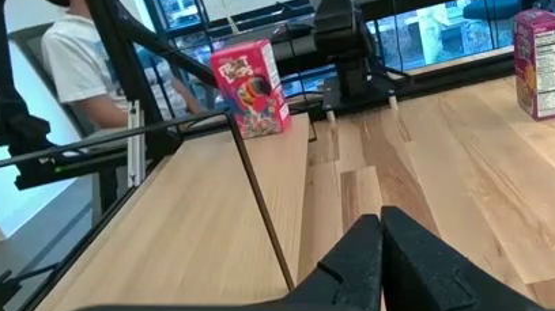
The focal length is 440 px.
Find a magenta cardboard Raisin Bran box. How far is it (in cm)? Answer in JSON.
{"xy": [539, 26], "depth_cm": 51.2}
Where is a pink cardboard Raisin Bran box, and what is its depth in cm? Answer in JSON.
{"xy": [242, 64], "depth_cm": 57.2}
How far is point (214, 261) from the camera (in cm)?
37.0
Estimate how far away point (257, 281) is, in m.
0.33
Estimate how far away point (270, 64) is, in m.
0.58
